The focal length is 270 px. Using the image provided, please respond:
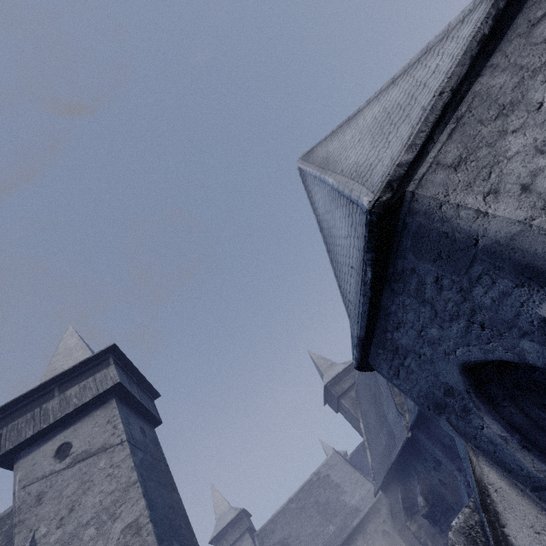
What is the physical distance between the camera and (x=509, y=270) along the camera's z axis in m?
2.12

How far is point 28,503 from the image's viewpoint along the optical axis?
7473 millimetres

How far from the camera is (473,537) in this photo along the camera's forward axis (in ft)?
10.1

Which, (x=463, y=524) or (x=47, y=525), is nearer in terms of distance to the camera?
(x=463, y=524)

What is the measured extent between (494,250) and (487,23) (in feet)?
6.35

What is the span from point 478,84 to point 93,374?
1225 cm

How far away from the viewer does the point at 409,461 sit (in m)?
14.4

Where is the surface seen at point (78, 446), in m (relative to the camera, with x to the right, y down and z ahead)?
(-5.96, 5.33, 8.38)

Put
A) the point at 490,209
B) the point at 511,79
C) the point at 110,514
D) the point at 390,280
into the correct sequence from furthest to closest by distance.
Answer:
1. the point at 110,514
2. the point at 390,280
3. the point at 511,79
4. the point at 490,209

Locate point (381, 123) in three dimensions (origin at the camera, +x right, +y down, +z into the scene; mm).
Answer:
(1521, -2093, 3816)

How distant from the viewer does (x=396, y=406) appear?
13.2m

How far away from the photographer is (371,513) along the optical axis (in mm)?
26328

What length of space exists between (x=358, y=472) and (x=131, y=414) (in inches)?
1176

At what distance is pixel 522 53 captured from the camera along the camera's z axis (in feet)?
7.28

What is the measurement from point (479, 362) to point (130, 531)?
346 inches

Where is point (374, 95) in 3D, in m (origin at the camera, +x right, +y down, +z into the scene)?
(1.73, -3.02, 4.66)

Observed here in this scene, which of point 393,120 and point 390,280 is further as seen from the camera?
point 393,120

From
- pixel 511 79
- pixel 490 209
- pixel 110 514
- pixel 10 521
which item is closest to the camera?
pixel 490 209

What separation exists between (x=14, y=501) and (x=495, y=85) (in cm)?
1310

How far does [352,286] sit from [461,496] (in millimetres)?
12696

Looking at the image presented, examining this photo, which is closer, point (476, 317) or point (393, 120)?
point (476, 317)

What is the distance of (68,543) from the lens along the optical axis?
265 inches

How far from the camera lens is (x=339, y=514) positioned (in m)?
27.3
